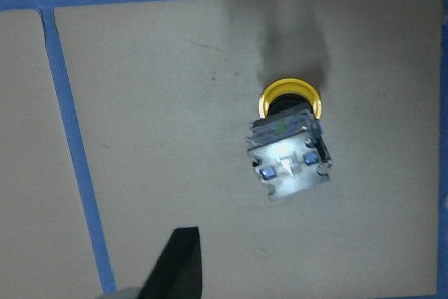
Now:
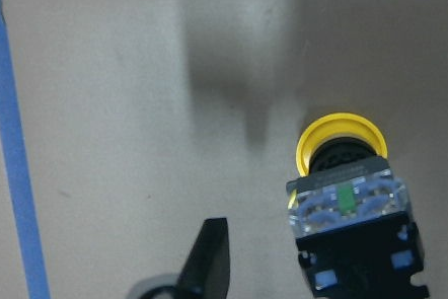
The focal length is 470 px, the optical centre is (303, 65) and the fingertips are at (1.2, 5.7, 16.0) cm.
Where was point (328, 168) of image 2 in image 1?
[274, 113]
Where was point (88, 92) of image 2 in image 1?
[116, 75]
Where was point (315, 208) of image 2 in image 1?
[262, 134]
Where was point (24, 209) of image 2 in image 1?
[79, 158]
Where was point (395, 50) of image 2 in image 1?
[318, 34]
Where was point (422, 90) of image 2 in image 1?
[339, 59]
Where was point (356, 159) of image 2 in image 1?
[292, 106]
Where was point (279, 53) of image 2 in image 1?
[240, 41]
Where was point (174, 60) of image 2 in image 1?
[172, 50]
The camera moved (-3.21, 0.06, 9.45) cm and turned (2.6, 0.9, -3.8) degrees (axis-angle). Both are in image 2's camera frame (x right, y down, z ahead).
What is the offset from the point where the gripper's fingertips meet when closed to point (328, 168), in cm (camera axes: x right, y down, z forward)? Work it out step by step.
Match in image 1: (274, 113)
Lens distortion: small
Corrected for the turn = (274, 113) rotated by (-2.6, -0.9, 3.8) degrees = (263, 132)
Shift in x = 263 - 328 = -65 px
Pixels from centre = 263 - 303 = -40 px
Depth = (focal length * move right - pixels from centre * move ahead) / shift = (470 * (-3.21) - (-40) * 9.45) / (-65) = (-1508.7 - (-378)) / (-65) = -1130.7 / (-65) = 17.4 cm
Right of the camera = (x - centre x) * depth / focal length = (328 - 303) * 17.4 / 470 = 0.9 cm
Down from the camera = (y - centre y) * depth / focal length = (168 - 65) * 17.4 / 470 = 3.8 cm
Offset = (right, down, depth) - fingertips = (0.9, 3.8, 17.4) - (1.2, 5.7, 16.0) = (-0.3, -1.9, 1.4) cm
Would the fingertips close on that exact spot? no
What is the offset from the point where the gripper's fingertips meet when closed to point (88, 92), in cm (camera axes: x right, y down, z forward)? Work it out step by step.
Match in image 1: (116, 75)
Lens distortion: small
Corrected for the turn = (116, 75) rotated by (-2.6, -0.9, 3.8) degrees = (106, 84)
Shift in x = 106 - 88 = 18 px
Pixels from centre = 106 - 303 = -197 px
Depth = (focal length * move right - pixels from centre * move ahead) / shift = (470 * (-3.21) - (-197) * 9.45) / 18 = (-1508.7 - (-1861.65)) / 18 = 352.95 / 18 = 19.6 cm
Right of the camera = (x - centre x) * depth / focal length = (88 - 303) * 19.6 / 470 = -9.0 cm
Down from the camera = (y - centre y) * depth / focal length = (92 - 65) * 19.6 / 470 = 1.1 cm
Offset = (right, down, depth) - fingertips = (-9.0, 1.1, 19.6) - (1.2, 5.7, 16.0) = (-10.2, -4.6, 3.6) cm
Would the fingertips close on that exact spot? no
